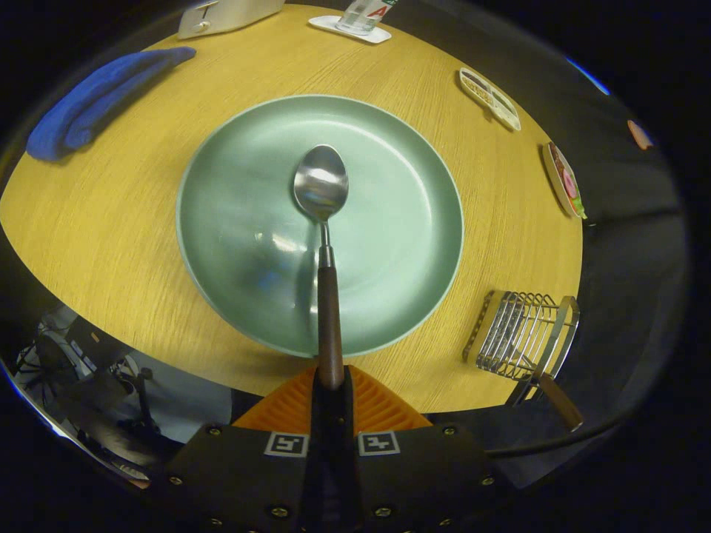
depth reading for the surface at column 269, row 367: 6.0 inches
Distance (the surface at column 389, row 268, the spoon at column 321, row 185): 3.4 inches
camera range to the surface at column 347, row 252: 6.6 inches
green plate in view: yes
